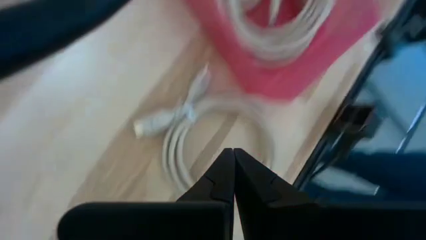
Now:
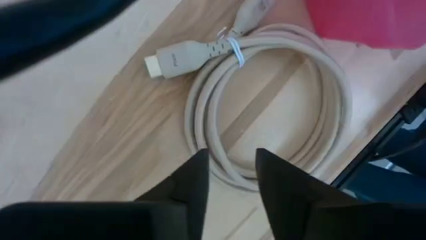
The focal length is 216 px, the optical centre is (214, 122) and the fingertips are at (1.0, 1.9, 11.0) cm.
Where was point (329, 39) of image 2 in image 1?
[254, 97]
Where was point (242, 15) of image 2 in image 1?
[194, 87]
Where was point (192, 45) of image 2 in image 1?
[161, 113]
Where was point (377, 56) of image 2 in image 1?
[292, 104]
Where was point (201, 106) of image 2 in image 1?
[172, 148]
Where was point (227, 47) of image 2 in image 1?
[184, 110]
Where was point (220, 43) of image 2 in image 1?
[179, 107]
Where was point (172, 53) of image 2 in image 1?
[149, 119]
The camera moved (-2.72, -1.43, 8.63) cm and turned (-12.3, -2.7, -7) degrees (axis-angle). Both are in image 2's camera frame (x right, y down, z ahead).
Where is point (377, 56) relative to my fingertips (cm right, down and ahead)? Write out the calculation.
Same point in image 1: (292, 104)
Lens distortion: small
With the camera's turn undone = (292, 104) rotated by (12.3, 2.7, 7) degrees = (312, 66)
Disparity in x = 312 - 377 = -65 px
Pixels from centre = 312 - 214 = 98 px
Depth = (focal length * move right - pixels from centre * move ahead) / disparity = (216 * (-2.72) - 98 * 8.63) / (-65) = (-587.52 - 845.74) / (-65) = -1433.26 / (-65) = 22.1 cm
Right of the camera: about 17.0 cm
Down from the camera: about -6.8 cm
From the fingertips = (right, down, depth) - fingertips = (17.0, -6.8, 22.1) - (1.0, 1.9, 11.0) = (16.0, -8.7, 11.1) cm
Would the fingertips close on that exact spot? no
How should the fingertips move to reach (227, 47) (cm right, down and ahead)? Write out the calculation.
Same point in image 1: (184, 110)
Lens distortion: small
With the camera's turn undone = (184, 110) rotated by (12.3, 2.7, 7) degrees = (198, 59)
Disparity in x = 198 - 227 = -29 px
Pixels from centre = 198 - 214 = -16 px
Depth = (focal length * move right - pixels from centre * move ahead) / disparity = (216 * (-2.72) - (-16) * 8.63) / (-29) = (-587.52 - (-138.08)) / (-29) = -449.44 / (-29) = 15.5 cm
Right of the camera = (x - centre x) * depth / focal length = (227 - 214) * 15.5 / 216 = 0.9 cm
Down from the camera = (y - centre y) * depth / focal length = (47 - 122) * 15.5 / 216 = -5.4 cm
From the fingertips = (right, down, depth) - fingertips = (0.9, -5.4, 15.5) - (1.0, 1.9, 11.0) = (-0.1, -7.3, 4.5) cm
Would the fingertips close on that exact spot? no
